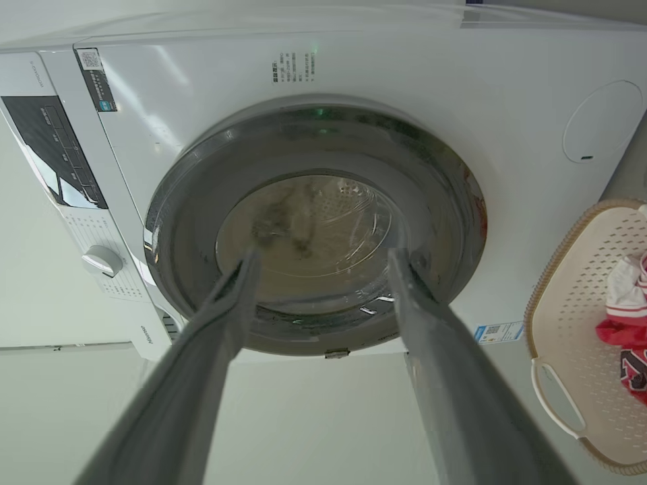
**Quick one: the spot at (x=254, y=431) or the spot at (x=42, y=156), which is farther out from the camera?**
The spot at (x=254, y=431).

**Please determine how far apart the spot at (x=604, y=271) and the spot at (x=268, y=463) are. Report lengths in cm.**
124 centimetres.

**The spot at (x=288, y=466) to the spot at (x=254, y=431), how far (cm)?**
19 centimetres.

**How far off is the spot at (x=268, y=463) from whoever took this picture (cm)?**
123 centimetres.

**What's the length of the vector from the spot at (x=113, y=364) to the spot at (x=42, y=156) (cm)?**
135 centimetres.

